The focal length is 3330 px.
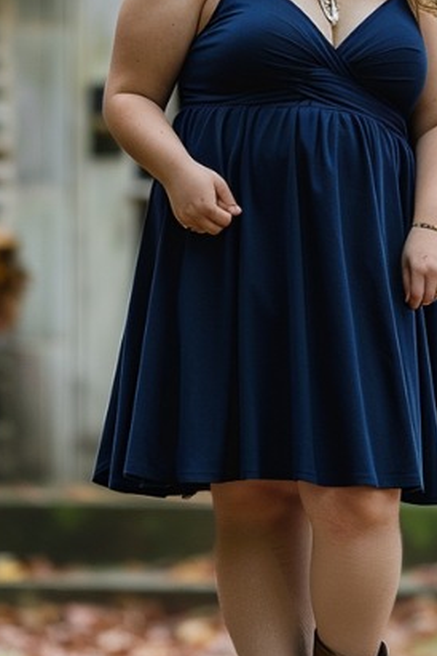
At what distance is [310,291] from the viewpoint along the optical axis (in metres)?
5.22

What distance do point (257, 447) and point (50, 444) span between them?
7579 mm

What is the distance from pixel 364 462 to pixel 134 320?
23.0 inches

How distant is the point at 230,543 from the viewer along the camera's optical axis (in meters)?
5.46

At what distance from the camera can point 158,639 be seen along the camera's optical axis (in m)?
10.8

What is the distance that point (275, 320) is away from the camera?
5.22 m

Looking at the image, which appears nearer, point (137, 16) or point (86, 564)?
point (137, 16)

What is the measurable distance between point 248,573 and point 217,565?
0.09 meters

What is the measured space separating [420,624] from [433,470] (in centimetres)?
550

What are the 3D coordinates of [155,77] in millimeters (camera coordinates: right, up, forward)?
(-103, 409, 5428)

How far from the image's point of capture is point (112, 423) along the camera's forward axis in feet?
18.0

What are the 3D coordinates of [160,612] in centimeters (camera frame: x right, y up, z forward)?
(-20, -95, 1120)

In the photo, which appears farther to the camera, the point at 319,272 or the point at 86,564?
the point at 86,564

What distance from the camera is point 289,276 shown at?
5199mm

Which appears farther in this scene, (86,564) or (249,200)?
(86,564)

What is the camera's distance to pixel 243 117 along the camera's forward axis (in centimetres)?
533

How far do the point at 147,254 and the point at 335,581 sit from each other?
648mm

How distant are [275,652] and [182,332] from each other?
557mm

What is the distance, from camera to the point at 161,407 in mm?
5305

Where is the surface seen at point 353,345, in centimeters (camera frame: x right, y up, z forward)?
(21, -3, 515)

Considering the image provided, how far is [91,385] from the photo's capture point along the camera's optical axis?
501 inches
